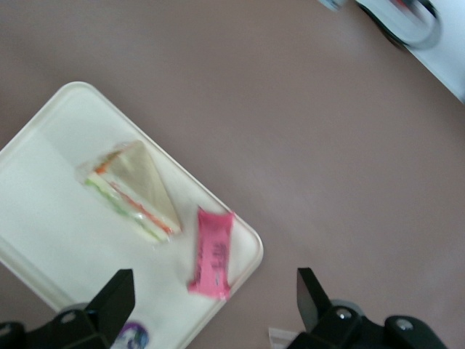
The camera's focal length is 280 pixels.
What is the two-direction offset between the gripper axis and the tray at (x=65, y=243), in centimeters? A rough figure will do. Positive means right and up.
-24, -8
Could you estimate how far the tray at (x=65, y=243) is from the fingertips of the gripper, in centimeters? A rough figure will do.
35
